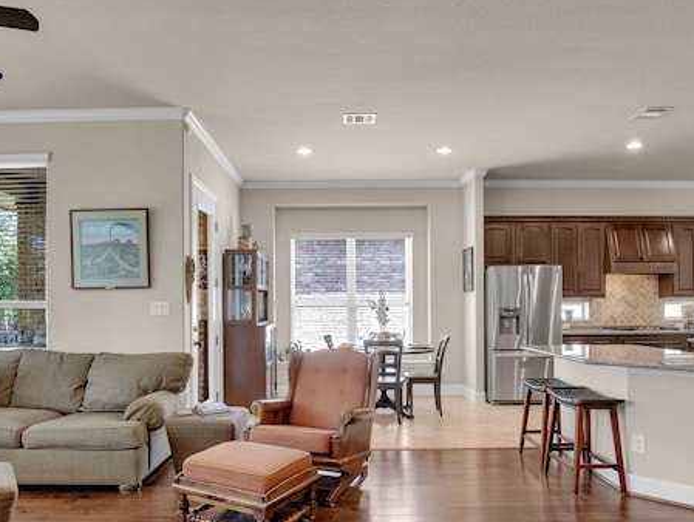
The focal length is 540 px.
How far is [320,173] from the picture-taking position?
23.2 feet

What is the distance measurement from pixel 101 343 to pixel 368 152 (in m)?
3.35

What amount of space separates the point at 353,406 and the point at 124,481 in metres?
1.60

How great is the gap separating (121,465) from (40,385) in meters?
1.09

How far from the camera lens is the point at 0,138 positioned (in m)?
4.82

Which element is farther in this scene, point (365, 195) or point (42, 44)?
point (365, 195)

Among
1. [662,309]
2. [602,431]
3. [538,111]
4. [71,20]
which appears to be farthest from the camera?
[662,309]

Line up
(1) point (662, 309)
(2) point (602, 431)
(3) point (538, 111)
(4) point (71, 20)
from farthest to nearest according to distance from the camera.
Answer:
1. (1) point (662, 309)
2. (3) point (538, 111)
3. (2) point (602, 431)
4. (4) point (71, 20)

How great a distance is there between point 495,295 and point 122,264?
436 centimetres

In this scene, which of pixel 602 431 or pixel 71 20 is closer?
pixel 71 20

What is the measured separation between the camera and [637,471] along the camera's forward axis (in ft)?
11.5

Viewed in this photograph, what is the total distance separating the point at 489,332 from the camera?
6.80m

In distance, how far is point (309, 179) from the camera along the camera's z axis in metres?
7.44

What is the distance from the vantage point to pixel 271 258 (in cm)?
751

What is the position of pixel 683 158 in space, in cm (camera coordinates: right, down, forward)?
(384, -116, 638)

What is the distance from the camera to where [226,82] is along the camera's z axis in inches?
164

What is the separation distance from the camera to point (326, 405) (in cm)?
376

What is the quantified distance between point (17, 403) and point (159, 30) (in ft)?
9.52

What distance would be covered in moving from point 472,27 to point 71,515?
3768 millimetres

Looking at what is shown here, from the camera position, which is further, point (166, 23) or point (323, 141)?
point (323, 141)

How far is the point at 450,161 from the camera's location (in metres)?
6.52

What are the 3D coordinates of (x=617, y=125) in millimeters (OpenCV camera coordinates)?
(2519, -1246, 5226)

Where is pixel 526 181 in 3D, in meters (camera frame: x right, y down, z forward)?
(2.43, -1.06, 7.54)
